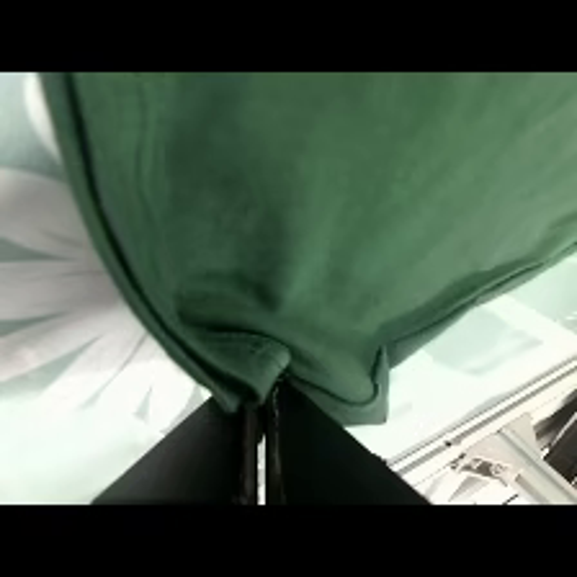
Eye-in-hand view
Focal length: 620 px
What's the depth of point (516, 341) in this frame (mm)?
About 354 millimetres.
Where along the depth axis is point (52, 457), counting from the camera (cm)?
Roughly 16.3 centimetres from the viewpoint.
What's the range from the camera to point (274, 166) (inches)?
Somewhere near 5.3 inches.
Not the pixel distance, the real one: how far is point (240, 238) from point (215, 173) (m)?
That's roughly 0.021 metres.
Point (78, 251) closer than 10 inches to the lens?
yes
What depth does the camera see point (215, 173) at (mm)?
I'd say 129 millimetres.
